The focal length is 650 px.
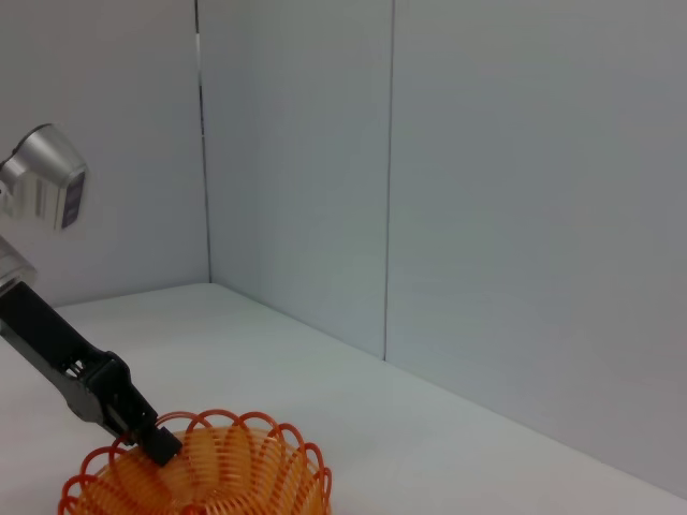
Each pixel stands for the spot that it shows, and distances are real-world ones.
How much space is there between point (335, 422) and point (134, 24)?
1.730ft

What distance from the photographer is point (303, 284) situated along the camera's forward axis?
72.3 cm

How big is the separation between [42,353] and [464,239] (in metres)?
0.315

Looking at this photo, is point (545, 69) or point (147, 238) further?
point (147, 238)

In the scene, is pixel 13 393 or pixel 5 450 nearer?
pixel 5 450

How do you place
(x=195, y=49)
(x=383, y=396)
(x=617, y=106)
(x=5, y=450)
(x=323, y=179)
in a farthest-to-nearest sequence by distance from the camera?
(x=195, y=49)
(x=323, y=179)
(x=383, y=396)
(x=5, y=450)
(x=617, y=106)

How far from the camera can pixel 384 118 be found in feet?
1.871

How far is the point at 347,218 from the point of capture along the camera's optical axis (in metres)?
0.638

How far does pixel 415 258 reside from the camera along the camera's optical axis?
22.44 inches

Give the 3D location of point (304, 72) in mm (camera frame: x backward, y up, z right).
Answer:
(-651, 187, -46)

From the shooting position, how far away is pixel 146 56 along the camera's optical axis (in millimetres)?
778

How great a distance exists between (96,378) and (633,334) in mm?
328

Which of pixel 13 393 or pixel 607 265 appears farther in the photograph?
pixel 13 393

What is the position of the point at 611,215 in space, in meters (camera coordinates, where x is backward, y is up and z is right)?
(-0.420, 0.028, 0.167)

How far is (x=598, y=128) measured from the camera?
41.7 centimetres

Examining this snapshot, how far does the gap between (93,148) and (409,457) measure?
1.744 feet

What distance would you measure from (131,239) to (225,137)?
177 mm

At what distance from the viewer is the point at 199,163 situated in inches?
33.40

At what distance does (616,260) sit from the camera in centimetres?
42.3

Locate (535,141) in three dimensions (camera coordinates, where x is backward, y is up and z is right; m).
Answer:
(-0.454, 0.082, 0.128)

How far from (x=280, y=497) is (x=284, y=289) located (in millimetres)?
384

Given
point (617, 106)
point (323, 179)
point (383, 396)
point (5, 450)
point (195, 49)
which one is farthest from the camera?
point (195, 49)

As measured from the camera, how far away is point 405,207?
569 mm
